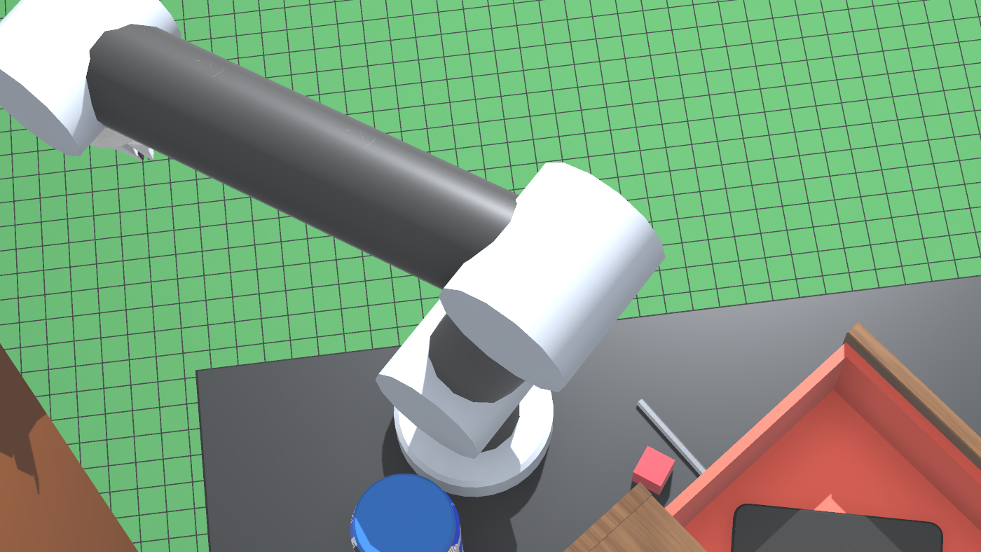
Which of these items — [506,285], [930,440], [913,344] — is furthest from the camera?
[913,344]

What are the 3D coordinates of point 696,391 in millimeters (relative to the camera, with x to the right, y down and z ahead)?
(170, 95, 1795)

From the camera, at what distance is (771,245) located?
2713 millimetres

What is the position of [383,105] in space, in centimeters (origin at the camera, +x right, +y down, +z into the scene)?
(-13.7, -21.9, 279.6)

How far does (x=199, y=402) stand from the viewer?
180.1cm

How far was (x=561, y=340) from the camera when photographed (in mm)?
1320

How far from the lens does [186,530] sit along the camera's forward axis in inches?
102.00

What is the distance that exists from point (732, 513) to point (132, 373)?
1.210m

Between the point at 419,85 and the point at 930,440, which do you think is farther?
the point at 419,85

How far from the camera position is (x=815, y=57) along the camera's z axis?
2.809m

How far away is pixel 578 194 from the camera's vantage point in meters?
1.337

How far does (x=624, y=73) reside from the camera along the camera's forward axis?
9.205ft

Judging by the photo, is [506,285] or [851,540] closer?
[506,285]

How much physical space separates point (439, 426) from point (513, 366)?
265mm

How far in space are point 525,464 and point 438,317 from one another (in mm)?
176

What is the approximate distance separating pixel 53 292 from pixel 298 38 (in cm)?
45.8

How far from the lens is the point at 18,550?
170.6cm

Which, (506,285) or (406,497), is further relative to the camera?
(406,497)

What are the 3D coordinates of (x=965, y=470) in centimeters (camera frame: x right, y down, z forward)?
(34.0, 13.9, 156.0)

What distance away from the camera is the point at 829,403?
165.9 centimetres

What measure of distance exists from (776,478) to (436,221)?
1.375ft

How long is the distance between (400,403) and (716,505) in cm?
25.1

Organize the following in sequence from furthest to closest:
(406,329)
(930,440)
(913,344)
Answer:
(406,329) → (913,344) → (930,440)
